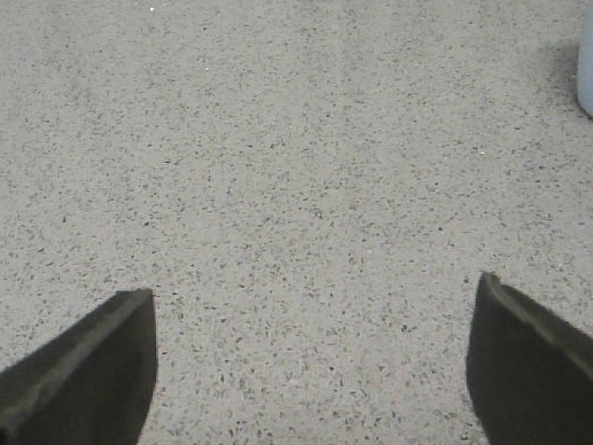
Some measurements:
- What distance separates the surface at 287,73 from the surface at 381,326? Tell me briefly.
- ~205 mm
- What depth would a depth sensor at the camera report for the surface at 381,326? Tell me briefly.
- 266 mm.
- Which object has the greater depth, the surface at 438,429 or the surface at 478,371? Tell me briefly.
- The surface at 438,429.
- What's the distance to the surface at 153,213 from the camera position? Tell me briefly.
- Roughly 323 mm from the viewpoint.
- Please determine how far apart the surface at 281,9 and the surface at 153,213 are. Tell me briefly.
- Around 220 mm.
